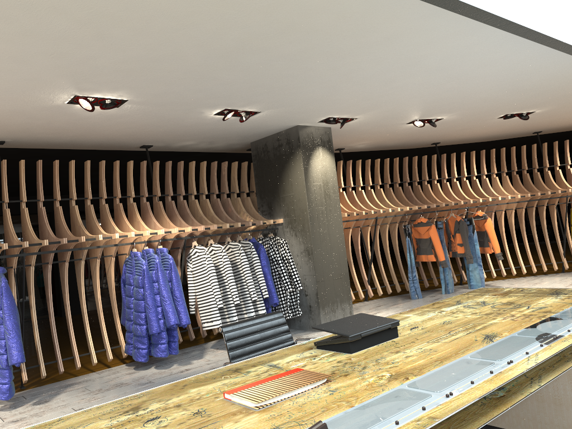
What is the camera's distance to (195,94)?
480 centimetres

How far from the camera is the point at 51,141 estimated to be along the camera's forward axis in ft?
19.7

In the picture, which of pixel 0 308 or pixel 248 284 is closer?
pixel 0 308

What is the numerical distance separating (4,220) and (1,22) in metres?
3.31

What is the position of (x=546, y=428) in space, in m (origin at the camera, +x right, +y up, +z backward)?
(1.42, -1.21, -2.70)

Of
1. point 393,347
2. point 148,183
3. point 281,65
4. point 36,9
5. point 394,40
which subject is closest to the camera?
point 393,347

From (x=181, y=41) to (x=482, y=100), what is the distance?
446 centimetres

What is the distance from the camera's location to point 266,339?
291 centimetres

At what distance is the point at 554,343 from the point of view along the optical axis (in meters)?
2.05

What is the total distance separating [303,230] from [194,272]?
61.5 inches

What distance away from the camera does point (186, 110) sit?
5.36 meters

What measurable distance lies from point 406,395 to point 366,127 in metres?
6.07

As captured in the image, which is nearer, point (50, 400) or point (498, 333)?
point (498, 333)

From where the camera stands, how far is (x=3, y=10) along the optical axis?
9.27 feet

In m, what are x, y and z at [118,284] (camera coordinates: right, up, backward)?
(-4.41, -2.07, -13.06)

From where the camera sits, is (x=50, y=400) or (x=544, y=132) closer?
(x=50, y=400)

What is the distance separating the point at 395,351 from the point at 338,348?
26 centimetres

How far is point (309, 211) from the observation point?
21.8 feet

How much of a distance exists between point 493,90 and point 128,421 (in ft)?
18.7

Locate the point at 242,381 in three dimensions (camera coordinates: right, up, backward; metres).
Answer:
(-0.18, -0.72, -2.02)

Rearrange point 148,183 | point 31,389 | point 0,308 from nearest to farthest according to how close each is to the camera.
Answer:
point 0,308, point 31,389, point 148,183

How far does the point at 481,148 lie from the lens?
12359 mm

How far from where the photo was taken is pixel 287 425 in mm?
1501
